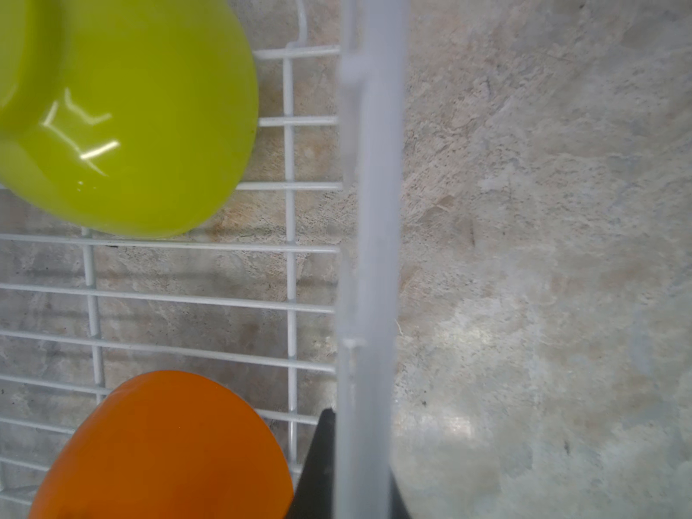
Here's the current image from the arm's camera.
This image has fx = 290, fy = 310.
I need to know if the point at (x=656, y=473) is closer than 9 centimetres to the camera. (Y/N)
N
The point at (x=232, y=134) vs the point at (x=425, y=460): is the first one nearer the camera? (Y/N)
Y
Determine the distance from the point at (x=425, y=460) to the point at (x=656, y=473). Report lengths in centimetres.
11.8 centimetres
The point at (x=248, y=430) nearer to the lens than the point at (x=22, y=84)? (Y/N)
N
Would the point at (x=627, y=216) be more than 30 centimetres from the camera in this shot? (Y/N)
N
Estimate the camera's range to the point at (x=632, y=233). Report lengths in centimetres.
14.2 centimetres
